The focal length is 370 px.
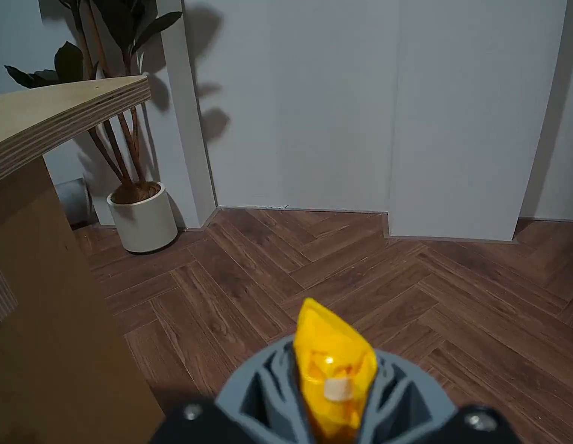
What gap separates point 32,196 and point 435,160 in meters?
1.206

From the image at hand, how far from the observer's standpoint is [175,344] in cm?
103.6

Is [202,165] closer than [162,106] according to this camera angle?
No

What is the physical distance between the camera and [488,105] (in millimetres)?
1107

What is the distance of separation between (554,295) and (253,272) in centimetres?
101.0

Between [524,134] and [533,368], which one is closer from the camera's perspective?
[533,368]

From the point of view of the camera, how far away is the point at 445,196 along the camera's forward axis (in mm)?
1297

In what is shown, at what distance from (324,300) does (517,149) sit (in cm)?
83.9

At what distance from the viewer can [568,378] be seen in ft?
2.548

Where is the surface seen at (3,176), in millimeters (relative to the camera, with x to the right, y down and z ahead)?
(-152, -25, 189)

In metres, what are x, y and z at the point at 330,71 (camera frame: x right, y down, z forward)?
(0.157, -0.562, 1.358)

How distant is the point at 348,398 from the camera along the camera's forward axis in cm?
8.4

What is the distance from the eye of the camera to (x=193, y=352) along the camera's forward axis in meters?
1.005

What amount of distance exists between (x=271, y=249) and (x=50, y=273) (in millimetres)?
1099

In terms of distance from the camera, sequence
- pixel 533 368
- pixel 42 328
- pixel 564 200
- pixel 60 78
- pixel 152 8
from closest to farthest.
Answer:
pixel 42 328
pixel 533 368
pixel 60 78
pixel 152 8
pixel 564 200

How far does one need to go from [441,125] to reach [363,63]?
1.234 feet

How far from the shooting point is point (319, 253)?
4.436 ft

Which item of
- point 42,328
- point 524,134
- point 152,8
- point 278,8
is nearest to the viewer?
point 42,328

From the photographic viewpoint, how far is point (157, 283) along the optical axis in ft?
4.233

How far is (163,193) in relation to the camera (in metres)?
1.432

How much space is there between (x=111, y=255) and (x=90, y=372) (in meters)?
1.204

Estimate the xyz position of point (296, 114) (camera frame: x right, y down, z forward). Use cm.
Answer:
(3.2, -42.8, 147.1)

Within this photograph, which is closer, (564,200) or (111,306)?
(111,306)
